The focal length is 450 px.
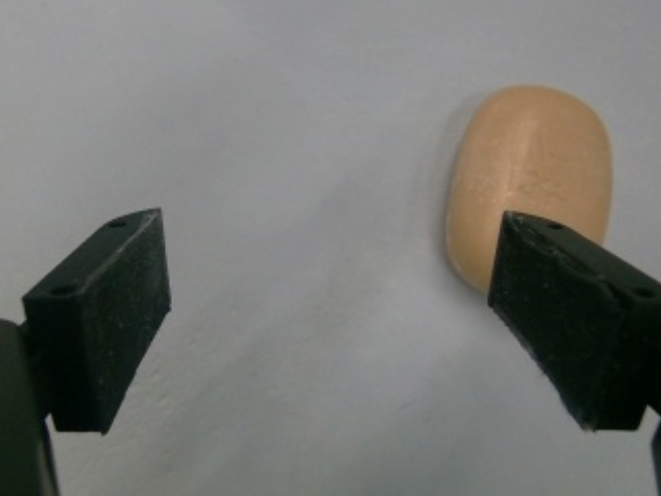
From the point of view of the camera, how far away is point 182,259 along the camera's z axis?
175 millimetres

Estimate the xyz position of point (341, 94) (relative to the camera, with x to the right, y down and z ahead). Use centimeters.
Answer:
(0.5, -7.0, 20.5)

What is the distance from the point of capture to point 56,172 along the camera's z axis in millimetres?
182

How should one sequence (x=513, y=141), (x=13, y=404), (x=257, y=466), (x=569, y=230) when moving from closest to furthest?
1. (x=13, y=404)
2. (x=569, y=230)
3. (x=257, y=466)
4. (x=513, y=141)

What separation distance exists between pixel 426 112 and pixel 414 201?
0.147ft

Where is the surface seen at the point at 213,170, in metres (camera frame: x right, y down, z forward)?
(-0.050, -0.033, 0.188)

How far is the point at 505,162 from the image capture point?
0.572ft

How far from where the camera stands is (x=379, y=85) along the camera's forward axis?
0.207 meters

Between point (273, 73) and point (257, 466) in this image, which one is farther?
point (273, 73)

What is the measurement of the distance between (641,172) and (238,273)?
18.1cm

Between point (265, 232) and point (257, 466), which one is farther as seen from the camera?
point (265, 232)

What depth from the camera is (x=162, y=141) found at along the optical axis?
0.191 m

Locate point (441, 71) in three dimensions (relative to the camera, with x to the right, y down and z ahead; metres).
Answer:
(0.051, -0.082, 0.211)

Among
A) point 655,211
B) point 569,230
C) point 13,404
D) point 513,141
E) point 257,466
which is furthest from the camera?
point 655,211

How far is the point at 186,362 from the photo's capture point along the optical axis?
0.162 metres

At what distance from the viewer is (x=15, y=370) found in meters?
0.060

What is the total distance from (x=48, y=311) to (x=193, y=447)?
0.105m

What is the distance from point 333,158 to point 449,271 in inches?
2.67

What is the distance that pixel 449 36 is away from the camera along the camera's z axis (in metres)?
0.216

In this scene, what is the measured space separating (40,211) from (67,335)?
136 millimetres

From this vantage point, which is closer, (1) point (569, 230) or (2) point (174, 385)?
(1) point (569, 230)

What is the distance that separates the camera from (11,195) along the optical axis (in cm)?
17.7
